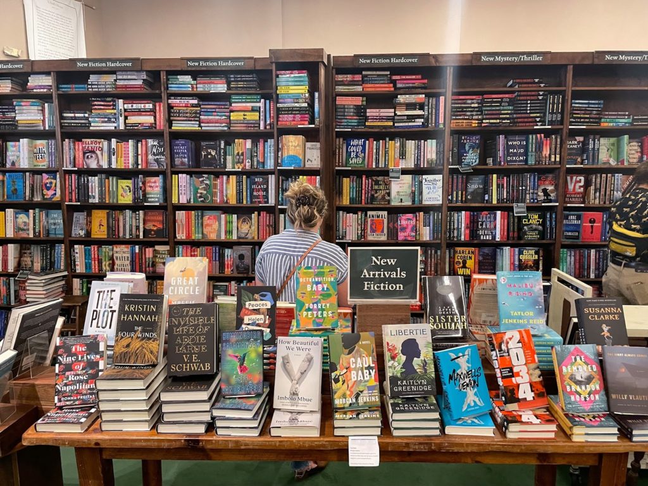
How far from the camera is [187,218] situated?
3836 mm

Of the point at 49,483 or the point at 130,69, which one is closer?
the point at 49,483

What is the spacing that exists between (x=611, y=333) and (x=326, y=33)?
365 centimetres

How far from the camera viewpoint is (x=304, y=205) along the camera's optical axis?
219 centimetres

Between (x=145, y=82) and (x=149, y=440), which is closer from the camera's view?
(x=149, y=440)

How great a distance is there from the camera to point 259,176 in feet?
12.3

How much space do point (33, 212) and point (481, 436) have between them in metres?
4.25

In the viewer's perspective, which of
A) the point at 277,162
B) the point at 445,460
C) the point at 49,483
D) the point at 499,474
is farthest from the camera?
the point at 277,162

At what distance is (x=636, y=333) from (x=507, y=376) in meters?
0.71

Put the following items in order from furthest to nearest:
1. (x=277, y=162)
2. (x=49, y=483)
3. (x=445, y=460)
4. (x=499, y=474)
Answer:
(x=277, y=162)
(x=499, y=474)
(x=49, y=483)
(x=445, y=460)

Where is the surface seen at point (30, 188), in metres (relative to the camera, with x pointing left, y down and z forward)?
(2.75, -0.51, 3.93)

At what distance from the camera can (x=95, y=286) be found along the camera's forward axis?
5.50 ft

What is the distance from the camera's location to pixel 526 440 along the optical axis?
1.30 m

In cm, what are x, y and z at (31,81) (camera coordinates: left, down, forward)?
(262, -144, 375)

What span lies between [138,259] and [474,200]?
312cm

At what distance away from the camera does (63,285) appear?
156 inches

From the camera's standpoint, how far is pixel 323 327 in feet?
4.98

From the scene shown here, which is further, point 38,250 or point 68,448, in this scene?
point 38,250

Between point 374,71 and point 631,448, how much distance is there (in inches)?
125

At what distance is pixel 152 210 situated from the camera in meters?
3.91

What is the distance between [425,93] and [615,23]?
6.42 ft

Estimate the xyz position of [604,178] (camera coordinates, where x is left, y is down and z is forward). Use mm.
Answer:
(-2414, -554, 3613)

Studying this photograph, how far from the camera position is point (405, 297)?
60.5 inches
